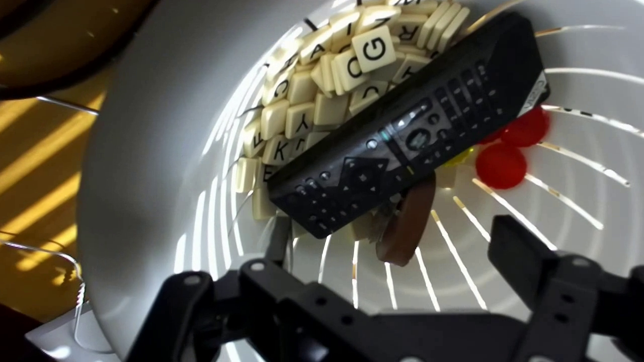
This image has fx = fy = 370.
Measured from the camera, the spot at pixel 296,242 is 0.253 m away.
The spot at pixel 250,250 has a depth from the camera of 0.217 m.
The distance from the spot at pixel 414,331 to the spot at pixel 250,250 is 0.144 m.
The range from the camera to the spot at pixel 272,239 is 0.133 m.
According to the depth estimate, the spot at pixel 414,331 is 0.089 m from the camera.
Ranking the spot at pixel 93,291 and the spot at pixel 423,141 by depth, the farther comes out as the spot at pixel 423,141.
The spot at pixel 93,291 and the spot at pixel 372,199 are 0.147 m apart.
